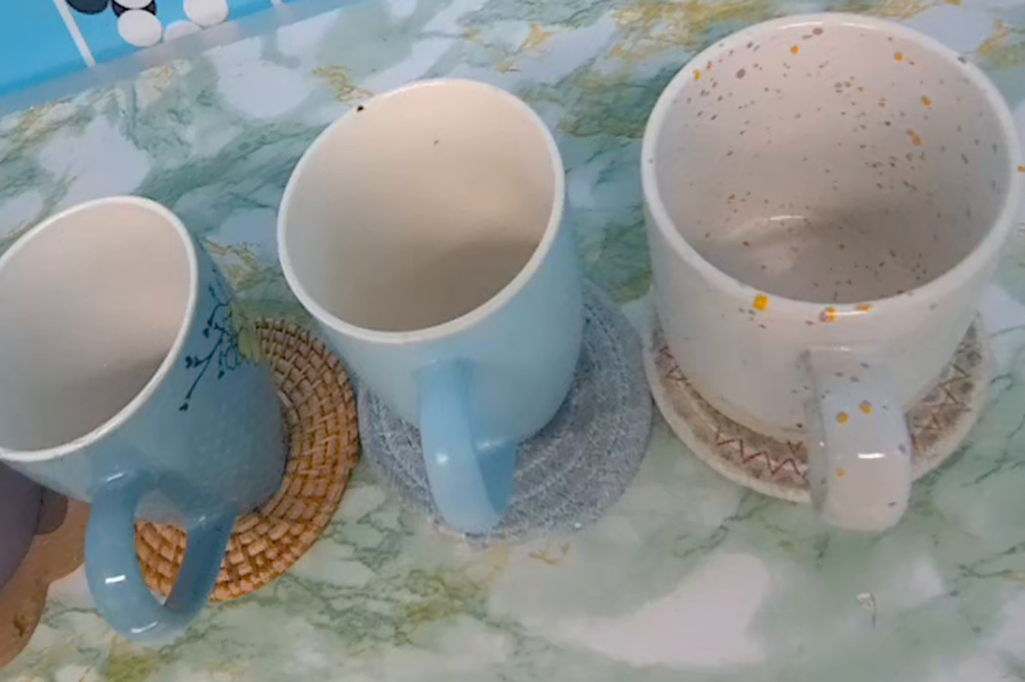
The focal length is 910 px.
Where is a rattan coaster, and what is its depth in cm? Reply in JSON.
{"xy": [275, 536], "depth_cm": 33.1}
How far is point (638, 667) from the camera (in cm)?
27.9
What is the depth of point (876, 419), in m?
0.205
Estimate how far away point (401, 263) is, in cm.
31.4
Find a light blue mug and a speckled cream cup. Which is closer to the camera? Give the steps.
Light blue mug: at (138, 418), depth ~ 25.1 cm
Speckled cream cup: at (830, 139), depth ~ 28.8 cm
Depths: 25.1 < 28.8
Closer: light blue mug
